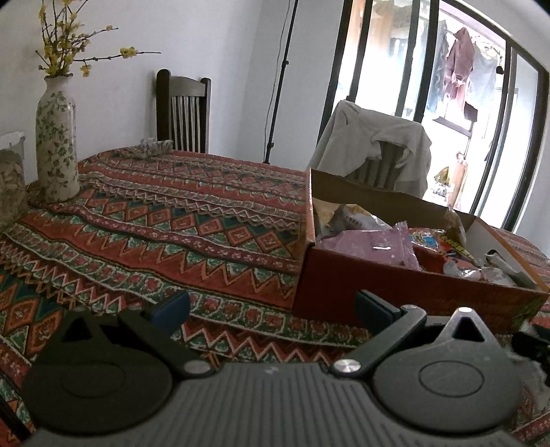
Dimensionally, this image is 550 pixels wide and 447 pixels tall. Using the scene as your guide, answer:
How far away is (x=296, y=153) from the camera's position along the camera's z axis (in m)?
1.82

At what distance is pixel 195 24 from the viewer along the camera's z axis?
71.1cm

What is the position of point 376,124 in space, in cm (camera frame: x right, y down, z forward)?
(46.3, -47.2, 102.0)

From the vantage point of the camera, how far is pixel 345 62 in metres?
1.60

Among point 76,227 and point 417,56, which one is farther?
point 417,56

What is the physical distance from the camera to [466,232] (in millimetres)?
373

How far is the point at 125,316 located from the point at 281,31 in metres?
1.97

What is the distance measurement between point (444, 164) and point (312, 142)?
2.72 m

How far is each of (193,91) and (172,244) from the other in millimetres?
841

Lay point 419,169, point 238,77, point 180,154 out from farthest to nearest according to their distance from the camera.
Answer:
point 238,77 > point 419,169 > point 180,154

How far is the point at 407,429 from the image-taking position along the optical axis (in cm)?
3.4

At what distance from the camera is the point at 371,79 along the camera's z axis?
65.54 inches

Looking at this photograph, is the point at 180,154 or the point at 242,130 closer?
the point at 180,154

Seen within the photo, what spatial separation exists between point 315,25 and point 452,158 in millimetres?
3020

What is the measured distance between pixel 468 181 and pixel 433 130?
3.024 ft

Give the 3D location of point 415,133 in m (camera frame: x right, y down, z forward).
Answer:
(0.645, -0.435, 0.981)

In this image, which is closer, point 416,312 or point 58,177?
point 416,312

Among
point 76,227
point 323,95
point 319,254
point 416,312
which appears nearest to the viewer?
point 416,312

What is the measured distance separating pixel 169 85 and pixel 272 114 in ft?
3.49

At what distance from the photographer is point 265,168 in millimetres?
583

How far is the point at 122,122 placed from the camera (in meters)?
0.56

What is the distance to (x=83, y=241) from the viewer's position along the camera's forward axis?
0.753 feet

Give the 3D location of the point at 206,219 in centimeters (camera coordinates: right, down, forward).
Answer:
(-8.6, -1.3, 32.8)
